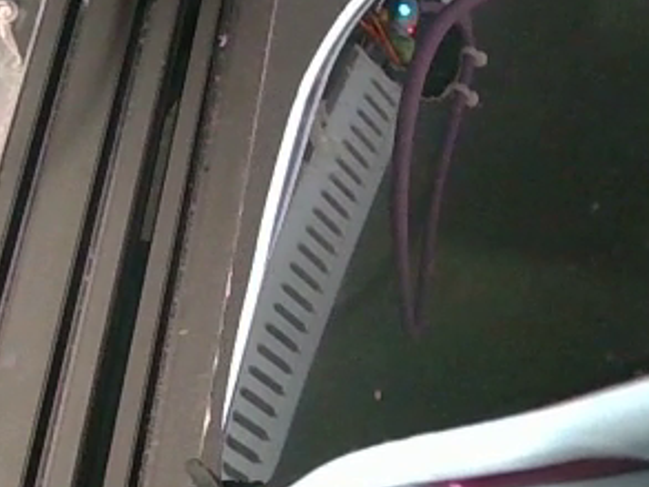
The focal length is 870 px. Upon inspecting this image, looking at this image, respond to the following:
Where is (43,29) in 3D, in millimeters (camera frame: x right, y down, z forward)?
(-123, -94, 371)

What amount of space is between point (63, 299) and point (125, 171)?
0.06 metres

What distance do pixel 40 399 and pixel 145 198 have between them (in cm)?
9.0

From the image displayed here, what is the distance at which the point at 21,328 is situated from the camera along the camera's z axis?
12.87 inches

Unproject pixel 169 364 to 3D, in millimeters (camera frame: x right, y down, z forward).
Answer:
(-60, 46, 331)

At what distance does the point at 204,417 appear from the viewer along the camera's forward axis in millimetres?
325

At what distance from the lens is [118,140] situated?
360 mm

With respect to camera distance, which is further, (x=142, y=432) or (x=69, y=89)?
(x=69, y=89)

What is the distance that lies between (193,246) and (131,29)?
105mm

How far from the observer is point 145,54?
14.67 inches

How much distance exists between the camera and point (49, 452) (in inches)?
12.41

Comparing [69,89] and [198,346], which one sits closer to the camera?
[198,346]

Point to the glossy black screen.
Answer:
[563,167]

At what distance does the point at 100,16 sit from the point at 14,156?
0.08 m

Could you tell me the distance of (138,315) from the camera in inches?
13.23

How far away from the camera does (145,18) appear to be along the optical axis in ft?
1.24

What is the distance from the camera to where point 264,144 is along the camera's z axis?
36.4 cm
